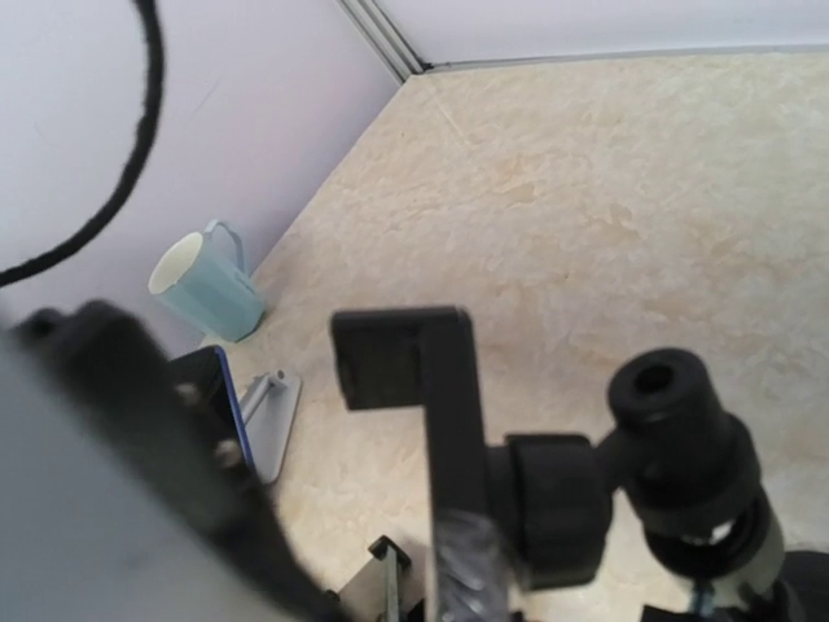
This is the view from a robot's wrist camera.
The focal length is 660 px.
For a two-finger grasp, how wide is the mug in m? approx. 0.125 metres
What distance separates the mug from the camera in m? approx. 0.665 metres
